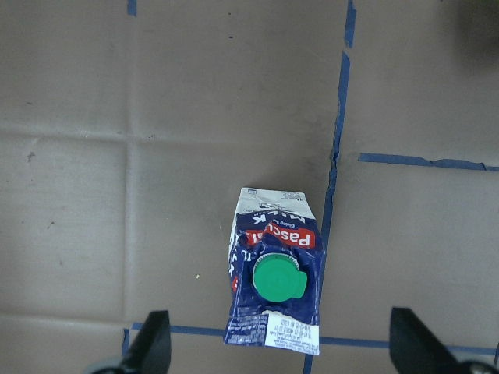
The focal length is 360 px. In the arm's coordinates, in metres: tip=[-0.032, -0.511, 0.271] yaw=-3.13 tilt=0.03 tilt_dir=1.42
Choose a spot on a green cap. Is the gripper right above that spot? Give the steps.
Green cap: at (279, 280)
Where the gripper would land: (270, 258)
Gap right in the picture ≈ 0.005 m
Gap up in the picture ≈ -0.015 m
Picture right, in the arm's axes = (cos(yaw), sin(yaw)) = (cos(-3.13), sin(-3.13)) = (-1.000, -0.012)
Picture up, in the arm's axes = (-sin(yaw), cos(yaw)) = (0.012, -1.000)
Move = gap right * picture right + gap up * picture up = 0.005 * (-1.000, -0.012) + (-0.015) * (0.012, -1.000) = (-0.005, 0.015) m
New position = tip + move = (-0.032, -0.511) + (-0.005, 0.015) = (-0.037, -0.496) m
Distance to move = sqrt((-0.005)^2 + 0.015^2) = 0.016 m
Lined up (within 0.02 m)? 0.016 < 0.02, so yes
